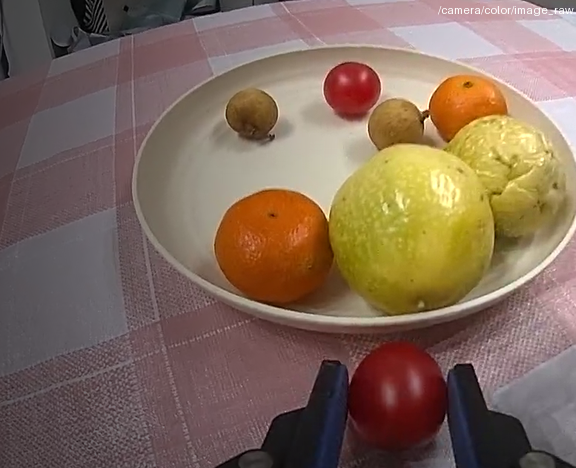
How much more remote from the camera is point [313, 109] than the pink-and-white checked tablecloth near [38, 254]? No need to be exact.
2 in
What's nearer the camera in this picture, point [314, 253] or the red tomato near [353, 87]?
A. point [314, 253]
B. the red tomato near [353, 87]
A
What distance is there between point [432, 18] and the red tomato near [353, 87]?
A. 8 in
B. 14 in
A
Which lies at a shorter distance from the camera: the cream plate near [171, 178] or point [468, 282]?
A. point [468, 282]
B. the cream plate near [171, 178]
A
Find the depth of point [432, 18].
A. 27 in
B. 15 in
B
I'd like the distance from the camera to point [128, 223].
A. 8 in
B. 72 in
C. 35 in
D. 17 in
A
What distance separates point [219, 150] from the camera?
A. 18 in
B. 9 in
B
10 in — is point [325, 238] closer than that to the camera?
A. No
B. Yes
B
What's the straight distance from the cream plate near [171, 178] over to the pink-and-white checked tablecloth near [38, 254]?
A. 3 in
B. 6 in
A
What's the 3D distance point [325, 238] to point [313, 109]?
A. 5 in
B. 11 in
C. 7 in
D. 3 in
A
